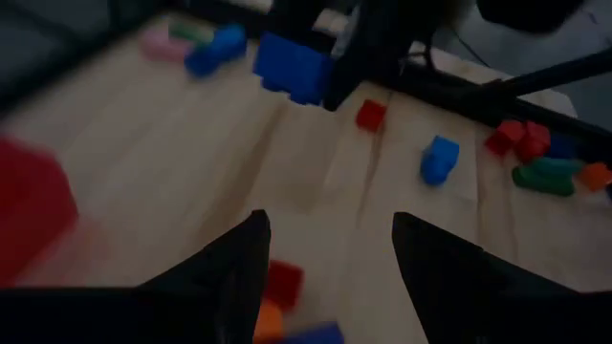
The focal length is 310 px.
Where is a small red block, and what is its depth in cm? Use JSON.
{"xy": [509, 134], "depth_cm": 42.3}
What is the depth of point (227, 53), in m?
0.439
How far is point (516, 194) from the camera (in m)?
0.401
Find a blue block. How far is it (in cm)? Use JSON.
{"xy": [292, 68], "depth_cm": 13.8}
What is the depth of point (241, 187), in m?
0.328
